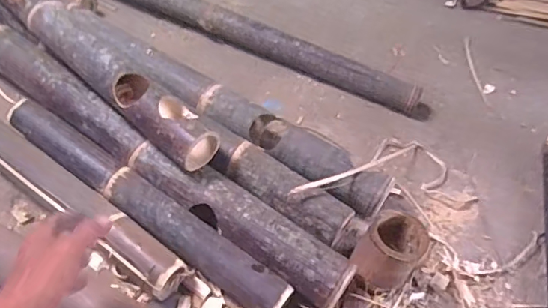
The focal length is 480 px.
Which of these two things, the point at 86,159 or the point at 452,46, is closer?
the point at 86,159

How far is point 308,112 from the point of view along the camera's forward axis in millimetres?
1011

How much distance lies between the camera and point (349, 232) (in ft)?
2.73

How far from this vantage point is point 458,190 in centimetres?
91.7

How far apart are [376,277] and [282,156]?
0.27 meters

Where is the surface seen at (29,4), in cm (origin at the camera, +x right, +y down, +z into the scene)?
(-45.7, -27.9, 88.4)

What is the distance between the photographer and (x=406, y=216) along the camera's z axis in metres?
0.72

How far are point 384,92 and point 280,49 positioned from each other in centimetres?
24.1

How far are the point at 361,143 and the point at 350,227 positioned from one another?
0.20 metres

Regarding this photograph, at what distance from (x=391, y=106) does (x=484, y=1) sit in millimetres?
518

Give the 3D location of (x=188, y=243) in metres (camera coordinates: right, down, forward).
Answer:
(-0.129, 0.135, 0.712)

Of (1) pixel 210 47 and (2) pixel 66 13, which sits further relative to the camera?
(1) pixel 210 47

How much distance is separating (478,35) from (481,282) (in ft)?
2.31

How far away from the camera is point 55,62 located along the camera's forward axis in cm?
89.5

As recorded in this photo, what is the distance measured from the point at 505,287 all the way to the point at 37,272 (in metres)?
0.71

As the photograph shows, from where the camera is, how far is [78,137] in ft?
2.70

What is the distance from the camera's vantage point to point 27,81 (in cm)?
92.3

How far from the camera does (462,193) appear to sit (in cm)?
91.3

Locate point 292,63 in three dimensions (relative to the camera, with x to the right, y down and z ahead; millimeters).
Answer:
(38, -198, 1067)

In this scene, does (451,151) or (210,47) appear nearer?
(451,151)

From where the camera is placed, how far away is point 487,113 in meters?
1.08

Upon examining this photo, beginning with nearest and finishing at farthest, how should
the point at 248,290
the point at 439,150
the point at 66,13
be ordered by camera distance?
the point at 248,290, the point at 66,13, the point at 439,150

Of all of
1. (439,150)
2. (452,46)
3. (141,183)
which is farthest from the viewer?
(452,46)
